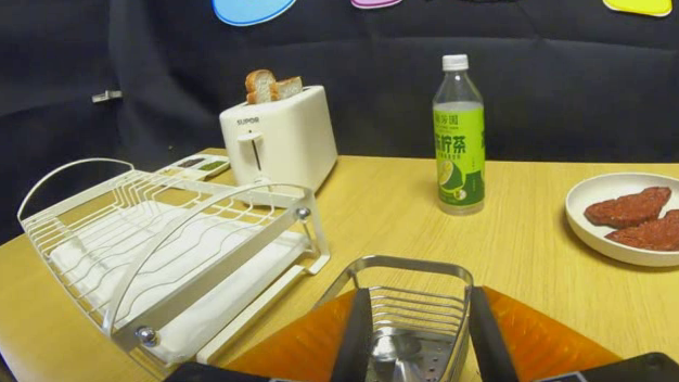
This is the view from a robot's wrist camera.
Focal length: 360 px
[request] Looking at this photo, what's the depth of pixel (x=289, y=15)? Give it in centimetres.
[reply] 67.3 centimetres
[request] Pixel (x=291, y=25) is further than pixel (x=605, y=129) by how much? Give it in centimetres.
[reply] 15.7 centimetres
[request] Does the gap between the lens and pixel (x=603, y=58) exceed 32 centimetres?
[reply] yep
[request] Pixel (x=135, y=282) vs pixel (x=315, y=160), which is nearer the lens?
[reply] pixel (x=135, y=282)
